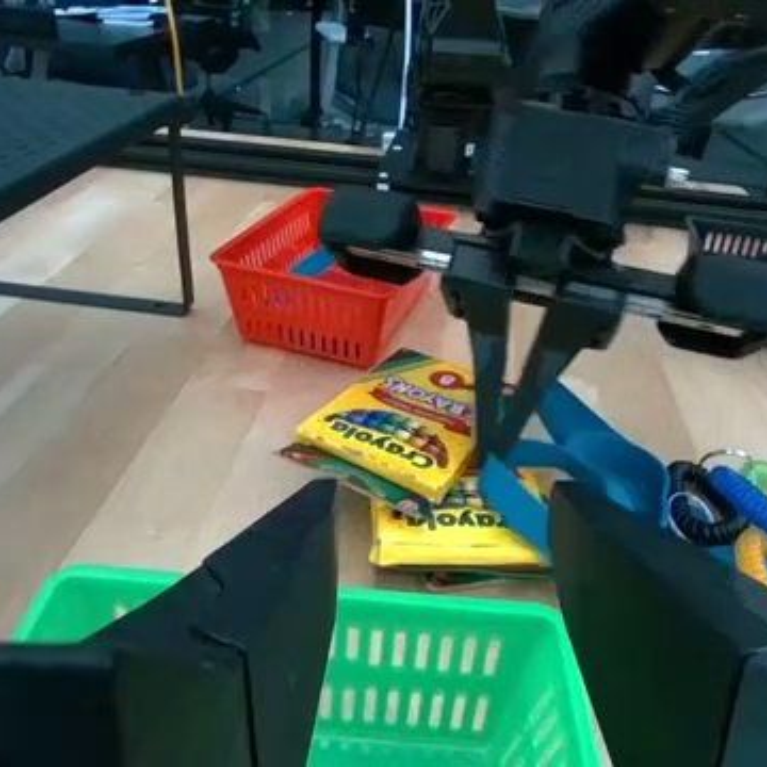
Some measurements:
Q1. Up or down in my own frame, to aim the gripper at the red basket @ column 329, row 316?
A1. down

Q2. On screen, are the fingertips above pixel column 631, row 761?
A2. yep

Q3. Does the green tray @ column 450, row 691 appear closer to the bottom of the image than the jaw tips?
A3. yep

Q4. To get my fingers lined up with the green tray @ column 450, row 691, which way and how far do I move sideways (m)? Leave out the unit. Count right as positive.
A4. 0.012

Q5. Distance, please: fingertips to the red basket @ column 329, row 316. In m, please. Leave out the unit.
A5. 0.278

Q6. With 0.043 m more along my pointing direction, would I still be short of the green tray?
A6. yep

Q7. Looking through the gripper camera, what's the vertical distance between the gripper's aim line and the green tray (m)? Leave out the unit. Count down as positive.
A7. 0.096

